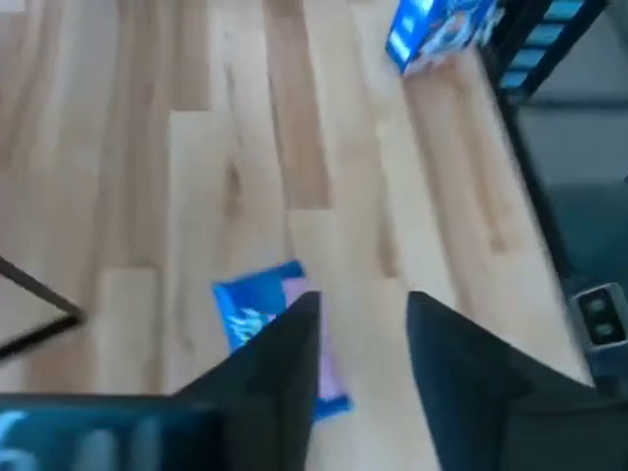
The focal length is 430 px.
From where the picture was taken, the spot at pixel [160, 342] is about 29.4 centimetres away.
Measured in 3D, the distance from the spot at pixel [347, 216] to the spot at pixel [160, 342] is 17.1 centimetres.
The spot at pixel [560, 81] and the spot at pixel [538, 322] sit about 178.8 centimetres from each other.
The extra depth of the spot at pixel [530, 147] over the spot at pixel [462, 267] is 6.6 centimetres.
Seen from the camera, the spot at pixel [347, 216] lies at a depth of 35.3 centimetres.
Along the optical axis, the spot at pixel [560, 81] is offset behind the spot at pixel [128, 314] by 143.2 centimetres.
